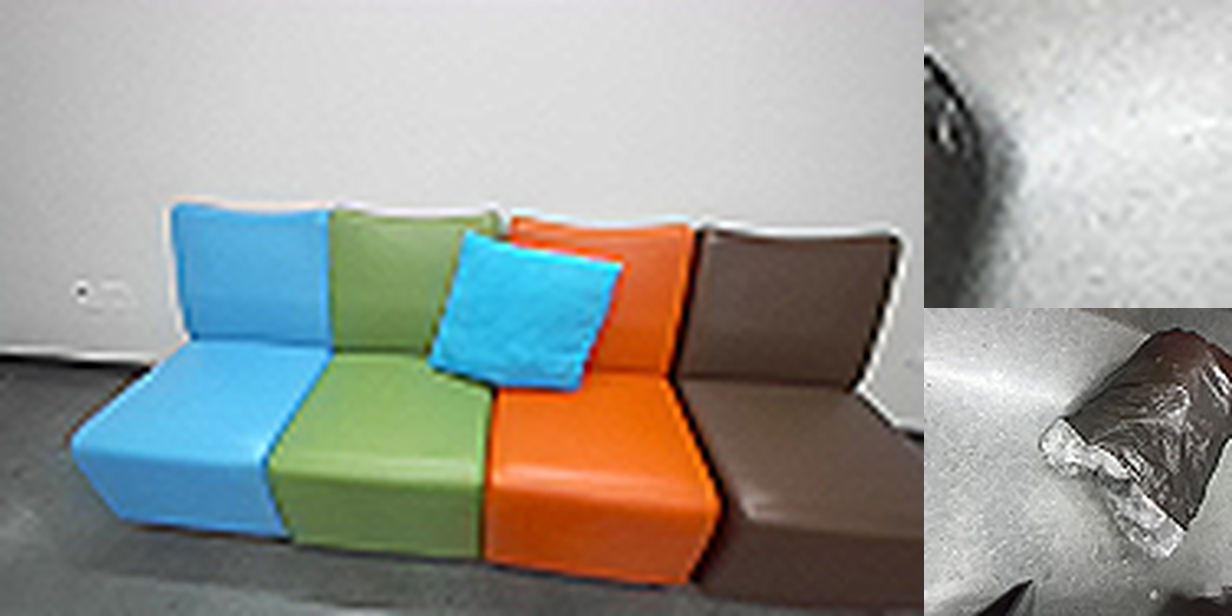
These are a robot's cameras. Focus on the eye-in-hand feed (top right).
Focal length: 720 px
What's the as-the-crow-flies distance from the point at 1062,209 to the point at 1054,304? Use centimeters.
9.0 cm.

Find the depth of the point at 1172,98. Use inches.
27.6 in.

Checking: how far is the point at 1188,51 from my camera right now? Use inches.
27.9 in.

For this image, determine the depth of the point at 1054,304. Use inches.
26.7 in.

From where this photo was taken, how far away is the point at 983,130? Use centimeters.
73.4 cm.

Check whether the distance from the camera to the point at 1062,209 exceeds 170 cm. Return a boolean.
False

